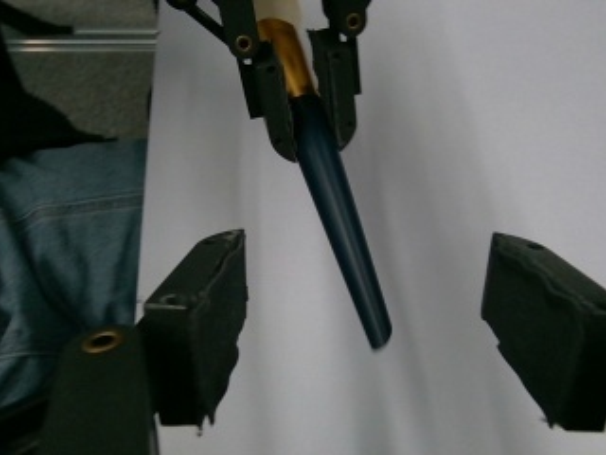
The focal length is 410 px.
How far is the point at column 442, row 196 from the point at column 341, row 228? 0.142 meters.
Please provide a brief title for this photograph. Robotic Grippers at a White Surface
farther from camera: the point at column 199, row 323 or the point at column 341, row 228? The point at column 341, row 228.
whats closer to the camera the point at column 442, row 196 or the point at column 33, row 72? The point at column 442, row 196.
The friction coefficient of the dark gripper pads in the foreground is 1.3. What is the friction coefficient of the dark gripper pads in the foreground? It is 1.3.
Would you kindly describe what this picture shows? A dark gripper holds a slender, tapered dark blue object with a gold-coloured band above a white surface, while the jaws of another gripper appear in the foreground and blue denim is visible at the left.
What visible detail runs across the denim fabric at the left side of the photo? A line of stitching runs across the denim fabric.
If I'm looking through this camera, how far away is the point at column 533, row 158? 0.277 meters.
